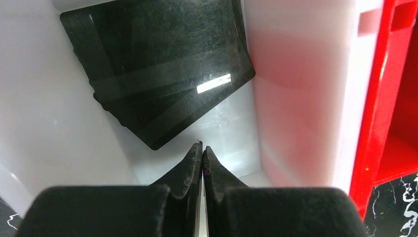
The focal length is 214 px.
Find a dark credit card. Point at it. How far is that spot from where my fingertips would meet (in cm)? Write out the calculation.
Where the fingertips would meet: at (201, 146), depth ≈ 14.9 cm
Dark credit card: at (157, 69), depth ≈ 12.5 cm
Ahead = object depth - fingertip depth = 12.5 - 14.9 = -2.4 cm
Right of the fingertips ≈ -2.5 cm
Down from the fingertips ≈ -4.8 cm
Straight-line distance = sqrt(ahead^2 + right^2 + down^2) = sqrt((-2.4)^2 + (-2.5)^2 + (-4.8)^2) = 5.9 cm
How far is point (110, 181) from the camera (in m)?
0.15
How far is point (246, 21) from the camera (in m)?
0.13
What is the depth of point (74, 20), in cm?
10.2
